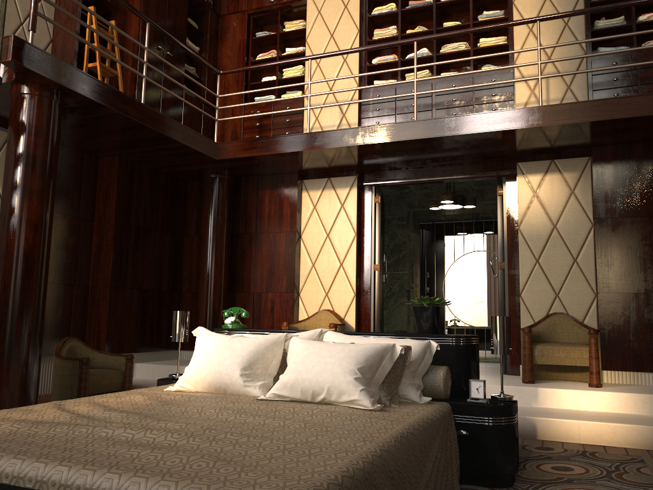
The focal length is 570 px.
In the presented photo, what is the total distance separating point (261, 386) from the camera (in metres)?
2.46

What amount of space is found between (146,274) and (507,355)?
11.4ft

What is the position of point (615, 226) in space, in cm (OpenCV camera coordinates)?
(234, -15, 457)

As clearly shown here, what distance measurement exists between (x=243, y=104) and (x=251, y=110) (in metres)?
0.88

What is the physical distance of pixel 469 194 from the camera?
6.74 meters

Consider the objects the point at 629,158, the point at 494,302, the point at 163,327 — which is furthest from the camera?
the point at 494,302

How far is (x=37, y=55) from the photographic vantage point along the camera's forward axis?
3512mm

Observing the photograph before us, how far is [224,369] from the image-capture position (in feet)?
8.12

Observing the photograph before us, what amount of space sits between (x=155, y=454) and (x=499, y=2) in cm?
555

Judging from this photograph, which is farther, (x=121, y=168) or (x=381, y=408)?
(x=121, y=168)

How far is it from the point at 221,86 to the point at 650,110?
4.31 m

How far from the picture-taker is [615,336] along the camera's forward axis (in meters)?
4.47

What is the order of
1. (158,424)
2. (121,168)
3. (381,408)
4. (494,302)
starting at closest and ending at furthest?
(158,424) < (381,408) < (121,168) < (494,302)

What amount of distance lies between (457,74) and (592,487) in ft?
10.6

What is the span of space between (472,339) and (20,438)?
2.06 metres

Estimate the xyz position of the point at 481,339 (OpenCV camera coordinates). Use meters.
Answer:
(1.86, 1.14, 6.78)

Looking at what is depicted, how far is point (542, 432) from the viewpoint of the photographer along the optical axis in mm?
3575

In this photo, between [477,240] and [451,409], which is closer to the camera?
[451,409]

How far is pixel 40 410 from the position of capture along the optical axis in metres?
2.00

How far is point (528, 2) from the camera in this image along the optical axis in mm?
5168

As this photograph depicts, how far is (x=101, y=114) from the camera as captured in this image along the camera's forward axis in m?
4.20

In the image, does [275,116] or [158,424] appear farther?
[275,116]

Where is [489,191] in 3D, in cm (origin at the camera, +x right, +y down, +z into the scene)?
(192, -63, 666)
